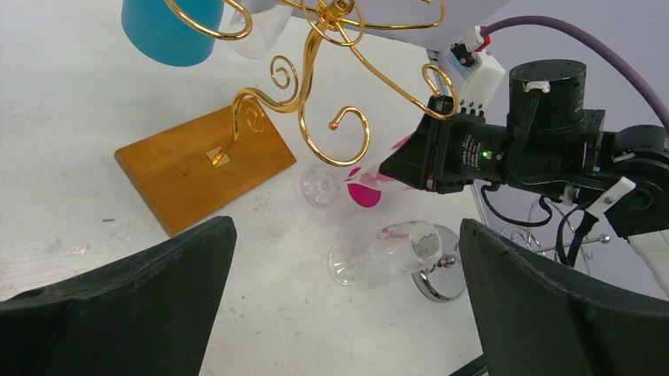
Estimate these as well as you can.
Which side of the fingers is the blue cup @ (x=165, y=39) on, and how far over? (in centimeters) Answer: Left 16.3 cm
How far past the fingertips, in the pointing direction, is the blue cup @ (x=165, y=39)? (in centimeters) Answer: 21.4 cm
